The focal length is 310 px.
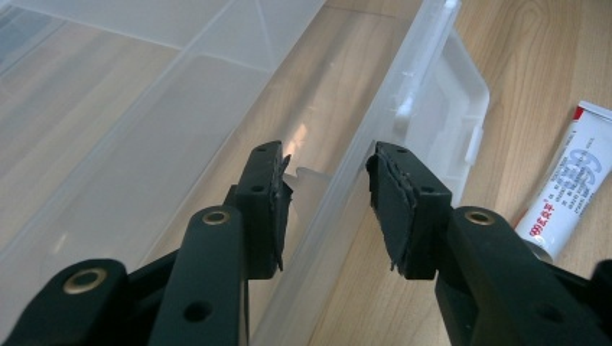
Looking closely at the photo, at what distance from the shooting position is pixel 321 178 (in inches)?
7.95

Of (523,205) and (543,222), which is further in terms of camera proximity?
(523,205)

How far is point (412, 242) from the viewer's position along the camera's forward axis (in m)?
0.079

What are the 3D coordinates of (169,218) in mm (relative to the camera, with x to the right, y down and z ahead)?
(-89, 29, 202)

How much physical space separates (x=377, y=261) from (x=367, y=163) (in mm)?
87

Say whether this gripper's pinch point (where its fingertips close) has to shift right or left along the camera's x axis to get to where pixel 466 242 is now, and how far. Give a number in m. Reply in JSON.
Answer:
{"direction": "right", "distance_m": 0.029}

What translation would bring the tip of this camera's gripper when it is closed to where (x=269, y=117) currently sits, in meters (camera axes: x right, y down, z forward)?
(-0.032, -0.037, 0.126)

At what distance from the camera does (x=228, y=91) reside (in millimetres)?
252

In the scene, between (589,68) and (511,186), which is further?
(589,68)

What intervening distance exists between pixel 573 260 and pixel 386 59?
0.177 metres

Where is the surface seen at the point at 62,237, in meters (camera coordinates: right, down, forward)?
(-0.162, 0.043, 0.207)

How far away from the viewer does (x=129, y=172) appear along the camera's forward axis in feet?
0.737

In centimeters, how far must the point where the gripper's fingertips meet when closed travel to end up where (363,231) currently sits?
8.7

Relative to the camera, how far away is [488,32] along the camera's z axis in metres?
0.247

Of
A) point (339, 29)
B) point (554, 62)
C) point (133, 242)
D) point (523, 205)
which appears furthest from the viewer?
point (339, 29)

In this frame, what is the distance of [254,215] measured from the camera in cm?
7.9

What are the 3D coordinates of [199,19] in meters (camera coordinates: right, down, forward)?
(-0.101, -0.146, 0.295)

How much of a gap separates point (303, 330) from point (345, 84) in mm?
173

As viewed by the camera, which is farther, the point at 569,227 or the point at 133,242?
the point at 133,242

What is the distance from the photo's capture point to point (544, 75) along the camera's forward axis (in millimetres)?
218

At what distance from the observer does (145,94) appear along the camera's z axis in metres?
0.260

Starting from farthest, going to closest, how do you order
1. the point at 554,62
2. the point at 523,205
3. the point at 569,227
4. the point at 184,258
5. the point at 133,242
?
1. the point at 554,62
2. the point at 133,242
3. the point at 523,205
4. the point at 569,227
5. the point at 184,258

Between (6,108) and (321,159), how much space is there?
278 millimetres

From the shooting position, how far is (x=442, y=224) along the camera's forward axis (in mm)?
77

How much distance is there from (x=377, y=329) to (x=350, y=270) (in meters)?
0.032

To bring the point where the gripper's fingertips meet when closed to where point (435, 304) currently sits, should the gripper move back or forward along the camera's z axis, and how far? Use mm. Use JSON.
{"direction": "forward", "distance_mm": 49}

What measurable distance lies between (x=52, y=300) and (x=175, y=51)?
0.893ft
